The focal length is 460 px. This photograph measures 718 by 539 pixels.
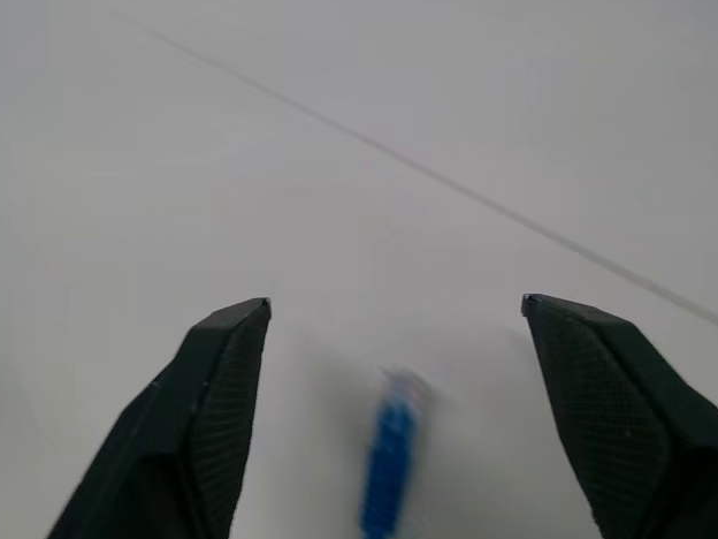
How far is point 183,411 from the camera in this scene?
0.061m

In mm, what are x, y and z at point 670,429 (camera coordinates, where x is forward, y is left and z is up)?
(58, -39, -20)

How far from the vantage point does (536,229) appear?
161 mm

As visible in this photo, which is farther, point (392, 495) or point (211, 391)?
point (392, 495)

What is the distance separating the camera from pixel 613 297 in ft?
0.483

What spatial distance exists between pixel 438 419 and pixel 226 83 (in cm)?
19.0

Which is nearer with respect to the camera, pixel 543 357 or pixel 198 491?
pixel 198 491

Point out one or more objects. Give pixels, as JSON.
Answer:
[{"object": "thin blue Ethernet cable", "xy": [389, 456]}]

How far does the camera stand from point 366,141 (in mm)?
191

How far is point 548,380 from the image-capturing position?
0.304 ft

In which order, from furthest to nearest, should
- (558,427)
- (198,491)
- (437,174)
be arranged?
(437,174) > (558,427) > (198,491)

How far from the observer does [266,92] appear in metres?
0.219

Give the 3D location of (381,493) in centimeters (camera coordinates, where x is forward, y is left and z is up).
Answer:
(11.7, -0.6, -5.7)

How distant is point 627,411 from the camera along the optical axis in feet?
0.212

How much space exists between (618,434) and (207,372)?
2.36 inches

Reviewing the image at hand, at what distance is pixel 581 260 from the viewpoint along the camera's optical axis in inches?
6.06

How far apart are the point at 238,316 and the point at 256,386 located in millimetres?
14
